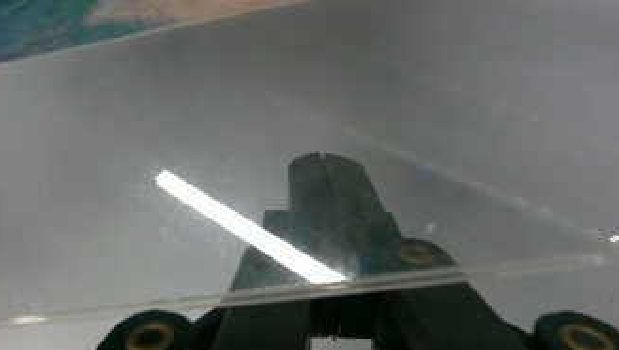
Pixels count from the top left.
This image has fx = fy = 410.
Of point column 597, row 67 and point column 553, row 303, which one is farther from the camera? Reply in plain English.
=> Point column 597, row 67 is the more distant one.
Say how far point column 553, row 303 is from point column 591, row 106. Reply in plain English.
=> Roughly 2.4 in in a straight line.
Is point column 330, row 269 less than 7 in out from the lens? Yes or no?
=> yes
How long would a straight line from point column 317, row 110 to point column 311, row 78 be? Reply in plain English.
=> Around 0.6 in, point to point.
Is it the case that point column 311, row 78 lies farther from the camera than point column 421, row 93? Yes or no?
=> yes
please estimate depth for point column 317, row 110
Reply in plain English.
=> Close to 6.3 in.
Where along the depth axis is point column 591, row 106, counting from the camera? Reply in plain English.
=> Estimated at 4.8 in.
